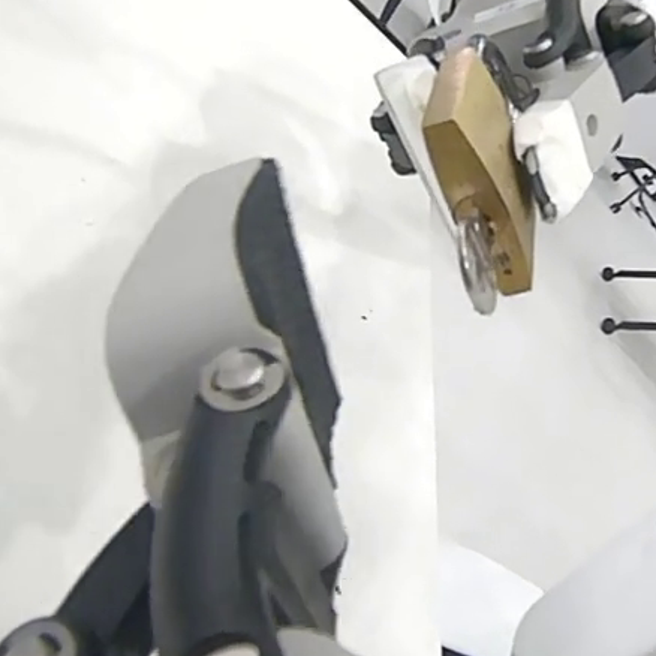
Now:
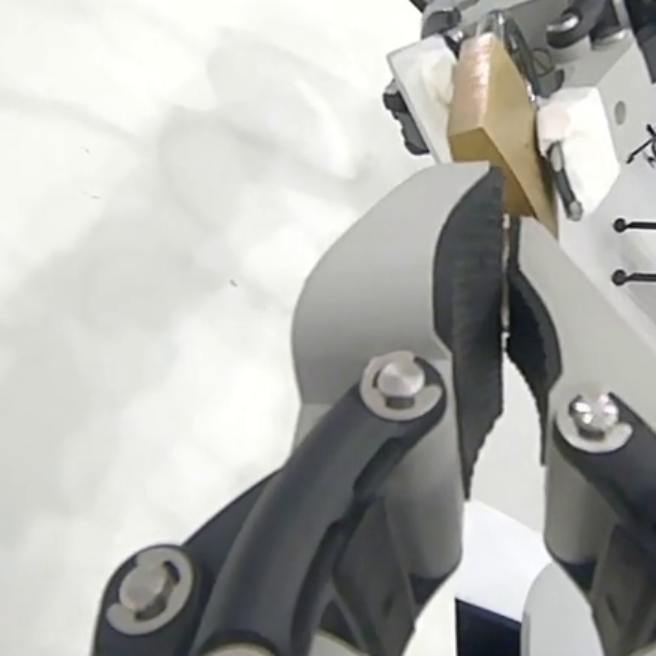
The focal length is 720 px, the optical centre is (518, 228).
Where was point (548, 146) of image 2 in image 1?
[523, 150]
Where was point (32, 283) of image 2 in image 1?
[26, 304]
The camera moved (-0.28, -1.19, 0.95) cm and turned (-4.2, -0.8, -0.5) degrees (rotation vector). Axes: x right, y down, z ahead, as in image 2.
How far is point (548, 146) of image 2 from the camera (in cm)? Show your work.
Same point in image 1: (523, 150)
Lens distortion: small
With the camera's turn undone = (523, 150) rotated by (4.2, 0.8, 0.5) degrees = (534, 96)
Parallax in y = 96 - 146 = -50 px
Pixels from centre = 96 - 228 = -132 px
Depth = (focal length · move down - pixels from centre · move ahead) / parallax = (720 · (-1.19) - (-132) · 0.95) / (-50) = (-856.8 - (-125.4)) / (-50) = -731.4 / (-50) = 14.6 cm
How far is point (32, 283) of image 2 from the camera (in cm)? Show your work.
Same point in image 1: (26, 304)
Lens distortion: too large to triangulate
Depth by eye ≈ 23.7 cm
